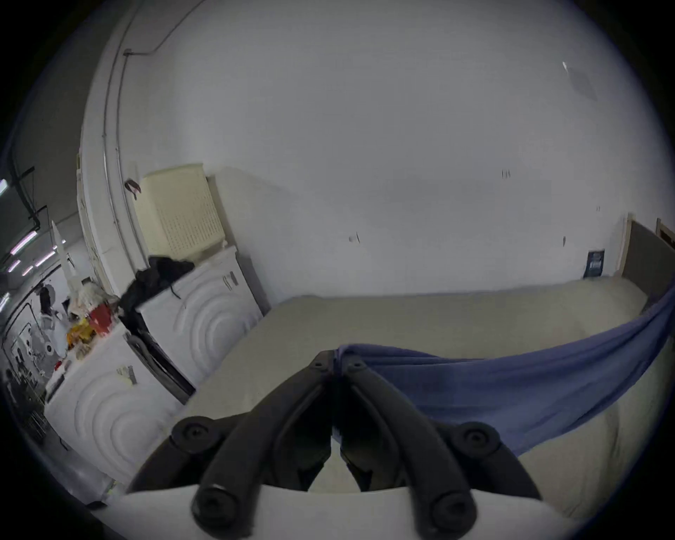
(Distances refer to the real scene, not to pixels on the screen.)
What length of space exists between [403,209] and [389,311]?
39.0 cm

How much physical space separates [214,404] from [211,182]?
1.096 meters

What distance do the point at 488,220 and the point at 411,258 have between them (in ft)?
1.146

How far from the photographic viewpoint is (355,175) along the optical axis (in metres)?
0.695

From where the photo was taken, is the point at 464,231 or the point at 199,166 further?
the point at 199,166

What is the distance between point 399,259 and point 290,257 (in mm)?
522

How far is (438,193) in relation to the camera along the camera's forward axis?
0.623 meters

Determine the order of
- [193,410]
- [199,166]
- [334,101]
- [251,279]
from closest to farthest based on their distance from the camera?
[193,410] → [334,101] → [199,166] → [251,279]

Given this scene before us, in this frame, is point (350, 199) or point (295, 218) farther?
point (295, 218)

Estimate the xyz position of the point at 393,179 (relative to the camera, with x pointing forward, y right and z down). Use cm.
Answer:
(65.8, 20.1, -33.1)

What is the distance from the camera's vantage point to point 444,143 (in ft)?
1.748

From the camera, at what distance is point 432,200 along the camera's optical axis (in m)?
0.643

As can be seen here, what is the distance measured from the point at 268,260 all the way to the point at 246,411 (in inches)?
30.02

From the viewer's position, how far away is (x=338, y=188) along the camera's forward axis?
0.740 meters

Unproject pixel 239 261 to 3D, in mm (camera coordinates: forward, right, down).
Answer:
(1123, -601, -58)

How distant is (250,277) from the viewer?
1.154m

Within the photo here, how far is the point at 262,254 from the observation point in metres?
1.035

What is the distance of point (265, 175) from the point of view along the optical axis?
0.810 meters

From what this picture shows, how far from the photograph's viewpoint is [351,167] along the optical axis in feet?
2.255

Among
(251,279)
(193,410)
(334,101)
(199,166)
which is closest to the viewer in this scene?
(193,410)

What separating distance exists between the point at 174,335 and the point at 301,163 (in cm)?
85.6

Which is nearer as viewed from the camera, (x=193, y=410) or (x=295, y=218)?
(x=193, y=410)

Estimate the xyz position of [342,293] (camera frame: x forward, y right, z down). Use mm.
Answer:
(965, 22, 109)
